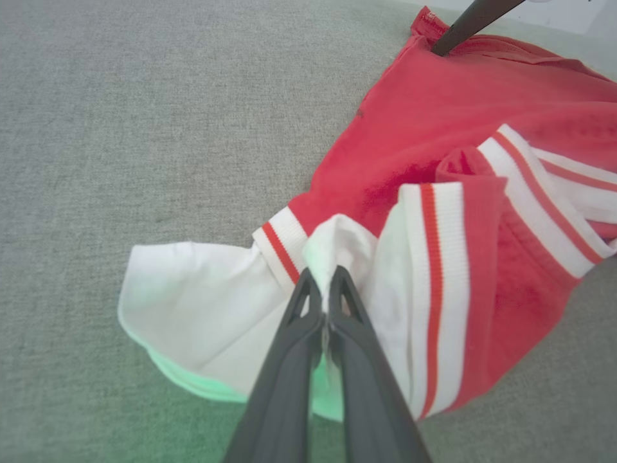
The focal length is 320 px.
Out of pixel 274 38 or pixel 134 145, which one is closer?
pixel 134 145

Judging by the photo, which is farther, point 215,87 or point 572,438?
point 215,87

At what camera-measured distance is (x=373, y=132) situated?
0.553ft

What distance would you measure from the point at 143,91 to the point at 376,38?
15.9 centimetres

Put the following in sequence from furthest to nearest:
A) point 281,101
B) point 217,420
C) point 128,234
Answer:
point 281,101 > point 128,234 > point 217,420

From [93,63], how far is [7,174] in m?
0.087

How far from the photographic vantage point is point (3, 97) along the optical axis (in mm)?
167

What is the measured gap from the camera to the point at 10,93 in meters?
0.169

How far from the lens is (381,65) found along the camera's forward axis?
0.660 ft

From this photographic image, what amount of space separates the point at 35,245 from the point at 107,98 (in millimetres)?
88

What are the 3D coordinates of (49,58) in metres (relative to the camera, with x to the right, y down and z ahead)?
(-0.155, -0.103, 0.188)

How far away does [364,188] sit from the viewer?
0.460 feet

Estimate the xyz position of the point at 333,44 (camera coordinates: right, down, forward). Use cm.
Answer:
(1.7, -12.9, 21.1)

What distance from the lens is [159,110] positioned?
0.553 ft

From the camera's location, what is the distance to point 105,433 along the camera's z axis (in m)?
0.106

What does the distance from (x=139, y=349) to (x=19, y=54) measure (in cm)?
19.9

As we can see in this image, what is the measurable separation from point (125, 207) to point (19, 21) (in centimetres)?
18.6

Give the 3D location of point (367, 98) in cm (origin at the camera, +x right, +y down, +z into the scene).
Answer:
(3.4, -7.7, 17.9)

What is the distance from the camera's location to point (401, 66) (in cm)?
20.0

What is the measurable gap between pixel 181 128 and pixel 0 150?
0.272 ft

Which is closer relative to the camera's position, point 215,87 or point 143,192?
point 143,192

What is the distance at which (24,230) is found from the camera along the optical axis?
131 mm

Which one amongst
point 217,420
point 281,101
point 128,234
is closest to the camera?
point 217,420
